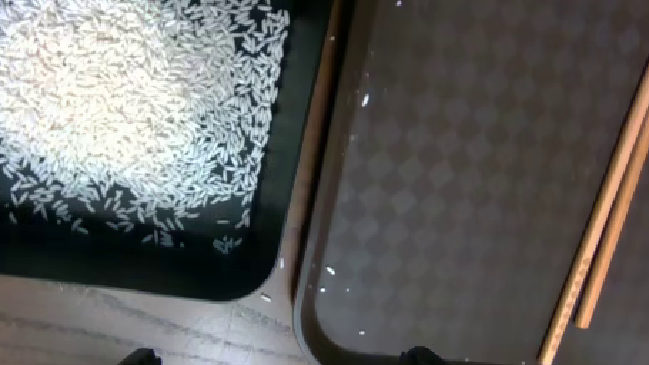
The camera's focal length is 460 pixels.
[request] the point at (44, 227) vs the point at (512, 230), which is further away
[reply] Farther: the point at (512, 230)
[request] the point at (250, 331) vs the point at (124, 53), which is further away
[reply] Farther: the point at (250, 331)
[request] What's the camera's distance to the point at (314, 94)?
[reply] Looks like 23.3 cm.
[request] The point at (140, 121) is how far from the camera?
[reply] Around 21.3 cm.
